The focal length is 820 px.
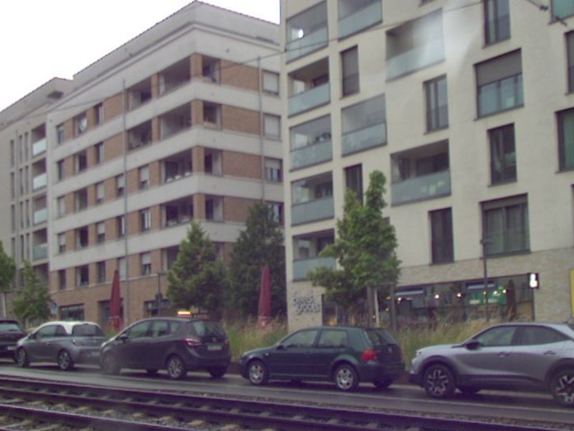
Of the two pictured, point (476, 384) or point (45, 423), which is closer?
point (45, 423)

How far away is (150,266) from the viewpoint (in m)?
54.5

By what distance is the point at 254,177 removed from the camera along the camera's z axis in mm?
53563

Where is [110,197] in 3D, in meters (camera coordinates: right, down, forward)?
(-12.83, -1.28, 58.66)

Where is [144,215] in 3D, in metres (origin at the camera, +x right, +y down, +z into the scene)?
(-9.74, -0.01, 55.34)

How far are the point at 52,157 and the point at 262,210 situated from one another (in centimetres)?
2472

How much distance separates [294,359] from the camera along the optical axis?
18.5 meters

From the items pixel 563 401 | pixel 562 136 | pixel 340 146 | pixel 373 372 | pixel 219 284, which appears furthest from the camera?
pixel 340 146

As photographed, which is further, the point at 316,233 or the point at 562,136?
the point at 316,233

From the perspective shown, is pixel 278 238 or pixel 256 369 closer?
pixel 256 369

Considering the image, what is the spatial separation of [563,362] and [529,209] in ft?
60.6

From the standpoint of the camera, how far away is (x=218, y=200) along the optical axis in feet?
171

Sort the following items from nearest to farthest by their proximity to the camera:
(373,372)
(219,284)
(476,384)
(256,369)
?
1. (476,384)
2. (373,372)
3. (256,369)
4. (219,284)

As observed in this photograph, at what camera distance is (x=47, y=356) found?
80.3 ft

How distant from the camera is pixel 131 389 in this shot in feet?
59.2

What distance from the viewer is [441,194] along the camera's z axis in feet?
118

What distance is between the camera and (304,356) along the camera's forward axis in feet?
60.2

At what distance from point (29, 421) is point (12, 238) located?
209 feet

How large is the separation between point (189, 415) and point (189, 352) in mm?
8792

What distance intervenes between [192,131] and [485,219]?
72.6ft

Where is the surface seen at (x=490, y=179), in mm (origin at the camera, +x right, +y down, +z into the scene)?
(8378, -1406, 34664)

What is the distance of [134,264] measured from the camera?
55517mm

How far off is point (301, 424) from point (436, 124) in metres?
28.0
